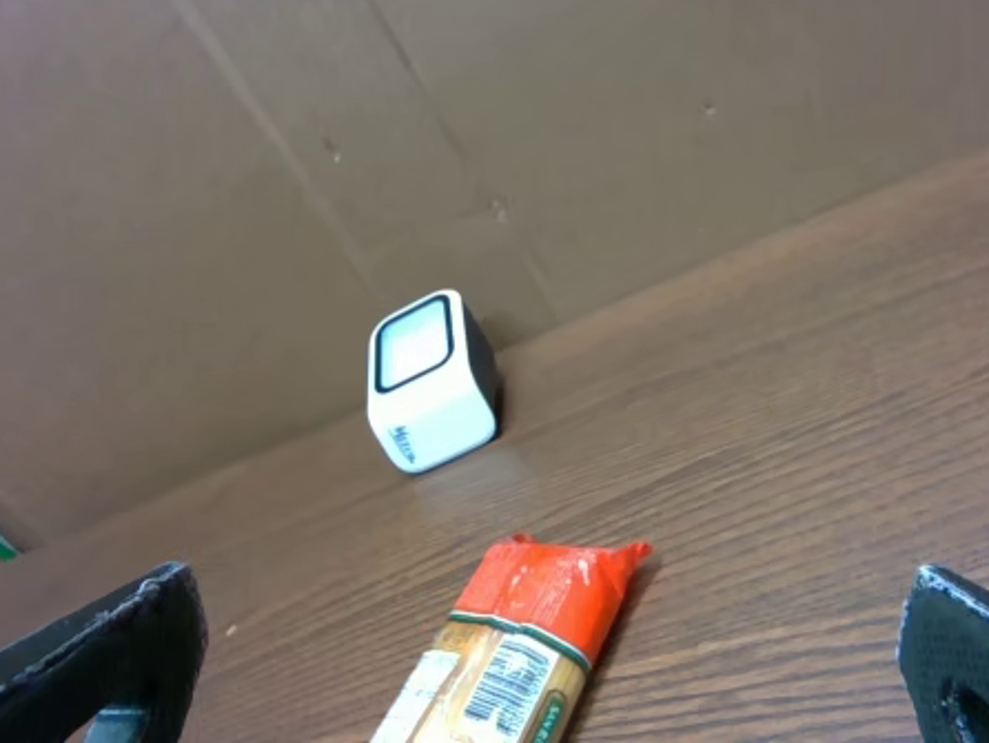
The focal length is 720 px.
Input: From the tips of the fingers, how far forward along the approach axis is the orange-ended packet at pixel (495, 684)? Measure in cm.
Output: That'd be 14 centimeters.
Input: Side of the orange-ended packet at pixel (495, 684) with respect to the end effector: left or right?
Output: Left, judging by the image.
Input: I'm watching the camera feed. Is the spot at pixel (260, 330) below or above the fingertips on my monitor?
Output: The spot at pixel (260, 330) appears above the fingertips in the image.
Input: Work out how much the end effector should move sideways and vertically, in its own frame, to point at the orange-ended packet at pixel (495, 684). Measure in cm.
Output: You'd move 2 centimeters to the left and 18 centimeters down.
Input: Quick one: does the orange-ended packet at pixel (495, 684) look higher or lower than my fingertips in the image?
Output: The orange-ended packet at pixel (495, 684) is lower in the image.
